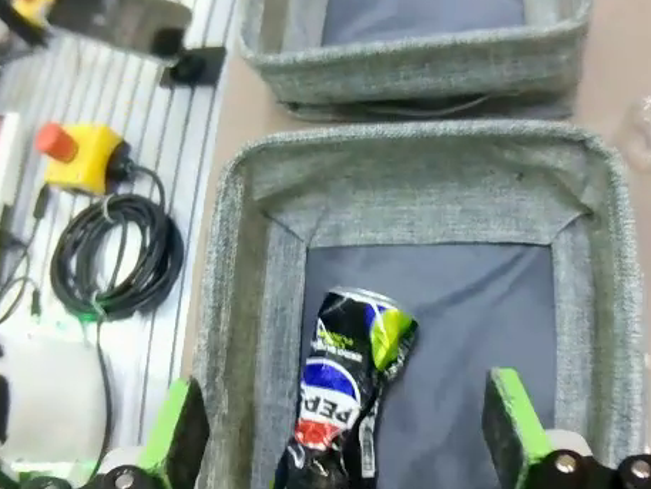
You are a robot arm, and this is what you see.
| farther item, the spot at (232,99) vs the basket at (415,154) | The spot at (232,99). |
| viewer distance to the spot at (382,332) | 27 centimetres. |
| the spot at (165,268) depth estimate | 52 centimetres. |
| the spot at (371,479) distance from viewpoint | 27 centimetres. |
| real distance the basket at (415,154) to the spot at (448,274) | 8 centimetres. |
| farther one between the spot at (448,274) and the spot at (522,439) | The spot at (448,274). |
| range to the spot at (624,218) | 23 centimetres. |
